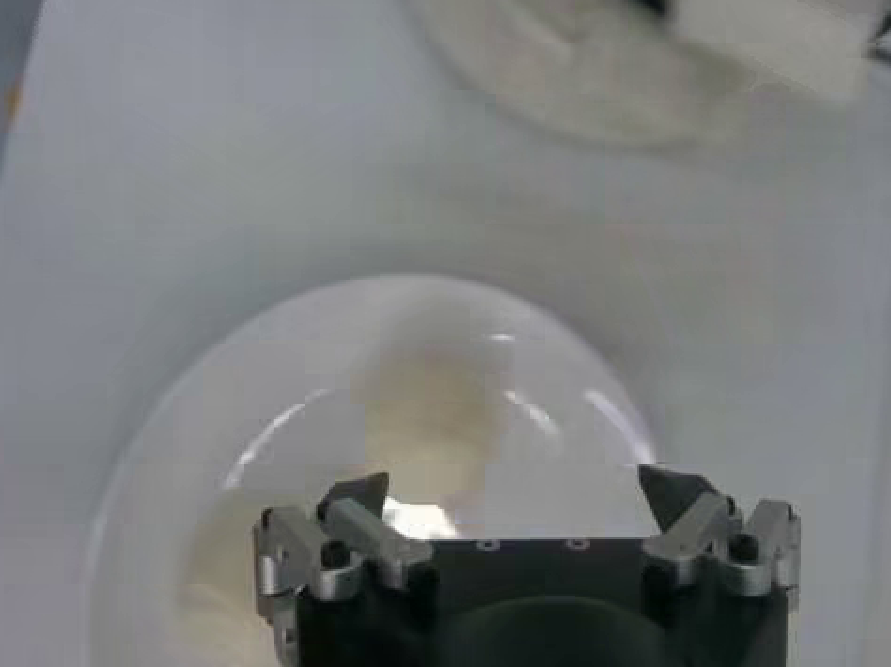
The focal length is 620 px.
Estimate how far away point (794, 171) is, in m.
0.47
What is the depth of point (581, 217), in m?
0.41
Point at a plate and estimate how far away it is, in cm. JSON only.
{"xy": [416, 378], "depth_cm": 35.8}
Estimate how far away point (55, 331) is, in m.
0.31
